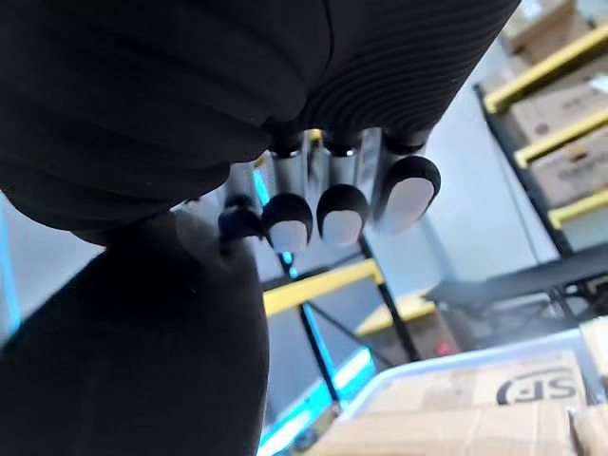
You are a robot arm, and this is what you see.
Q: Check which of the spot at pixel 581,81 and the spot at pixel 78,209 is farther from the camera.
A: The spot at pixel 581,81
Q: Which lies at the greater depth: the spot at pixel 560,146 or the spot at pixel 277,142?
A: The spot at pixel 560,146
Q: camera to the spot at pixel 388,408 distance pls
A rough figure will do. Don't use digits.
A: Three hundred sixty-nine millimetres
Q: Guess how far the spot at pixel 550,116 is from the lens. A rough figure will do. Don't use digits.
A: One thousand one hundred seventy-nine millimetres
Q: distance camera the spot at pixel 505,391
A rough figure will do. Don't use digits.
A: Three hundred millimetres
